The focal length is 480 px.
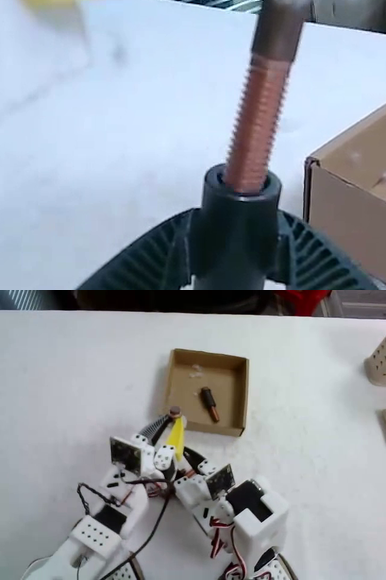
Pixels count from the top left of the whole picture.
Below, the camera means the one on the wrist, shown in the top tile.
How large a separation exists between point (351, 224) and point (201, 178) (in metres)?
0.094

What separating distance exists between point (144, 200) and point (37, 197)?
5.7cm

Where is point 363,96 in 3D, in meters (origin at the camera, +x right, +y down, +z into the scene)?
(0.123, -0.036, 0.336)

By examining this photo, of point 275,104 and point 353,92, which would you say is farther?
point 353,92

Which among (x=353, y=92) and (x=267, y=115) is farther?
(x=353, y=92)

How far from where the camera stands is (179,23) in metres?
0.515

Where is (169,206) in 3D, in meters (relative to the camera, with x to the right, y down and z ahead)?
(-0.012, 0.031, 0.245)

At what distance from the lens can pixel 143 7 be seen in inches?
22.55

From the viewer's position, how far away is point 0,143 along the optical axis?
1.047 ft

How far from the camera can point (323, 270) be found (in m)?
0.101

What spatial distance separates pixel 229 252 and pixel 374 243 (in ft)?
0.323

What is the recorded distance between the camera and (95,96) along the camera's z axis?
1.216ft

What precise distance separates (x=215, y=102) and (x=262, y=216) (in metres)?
0.238

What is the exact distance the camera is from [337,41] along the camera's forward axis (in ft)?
1.434

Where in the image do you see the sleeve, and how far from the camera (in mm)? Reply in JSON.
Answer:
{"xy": [233, 269], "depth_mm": 118}

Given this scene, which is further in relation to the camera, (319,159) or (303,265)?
(319,159)

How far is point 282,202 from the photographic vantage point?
0.240 m

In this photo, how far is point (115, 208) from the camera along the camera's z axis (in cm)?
24.9
